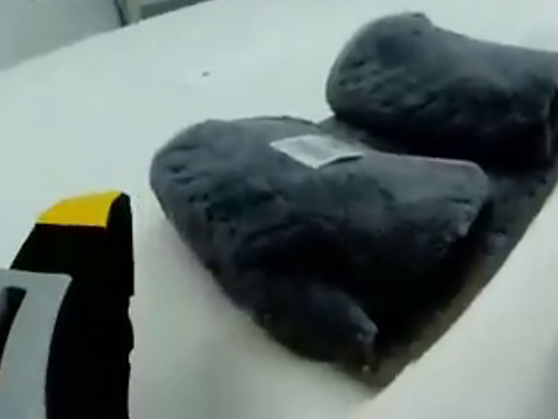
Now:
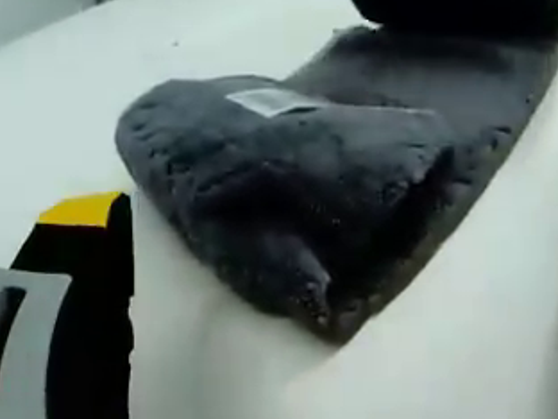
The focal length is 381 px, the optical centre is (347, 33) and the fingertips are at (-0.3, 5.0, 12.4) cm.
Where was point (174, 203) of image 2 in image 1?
[214, 250]
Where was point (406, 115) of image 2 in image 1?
[447, 167]
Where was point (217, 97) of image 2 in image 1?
[260, 143]
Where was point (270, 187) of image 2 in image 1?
[320, 241]
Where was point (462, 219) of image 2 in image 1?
[499, 268]
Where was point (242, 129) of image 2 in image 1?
[289, 181]
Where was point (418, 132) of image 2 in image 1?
[462, 186]
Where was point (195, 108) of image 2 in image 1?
[238, 153]
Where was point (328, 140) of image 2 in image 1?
[376, 194]
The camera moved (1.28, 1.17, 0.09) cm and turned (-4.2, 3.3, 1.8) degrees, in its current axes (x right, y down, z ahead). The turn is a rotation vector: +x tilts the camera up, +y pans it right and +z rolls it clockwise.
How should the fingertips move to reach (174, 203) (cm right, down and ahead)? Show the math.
Match in image 1: (214, 250)
Lens distortion: too large to triangulate
Depth by eye ≈ 14.1 cm
Right of the camera ≈ -7.5 cm
Down from the camera ≈ 7.3 cm
Offset = (right, down, depth) - fingertips = (-7.5, 7.3, 14.1) - (-0.3, 5.0, 12.4) = (-7.2, 2.3, 1.7) cm
If I closed now, would that point be between the fingertips? no
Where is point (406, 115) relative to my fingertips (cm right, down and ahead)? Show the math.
Match in image 1: (447, 167)
Lens distortion: too large to triangulate
Depth by eye ≈ 17.6 cm
Right of the camera = (x - centre x) * depth / focal length = (406 - 347) * 17.6 / 381 = 2.7 cm
Down from the camera = (y - centre y) * depth / focal length = (115 - 33) * 17.6 / 381 = 3.8 cm
Offset = (right, down, depth) - fingertips = (2.7, 3.8, 17.6) - (-0.3, 5.0, 12.4) = (3.0, -1.2, 5.2) cm
If I closed now, would that point be between the fingertips? no
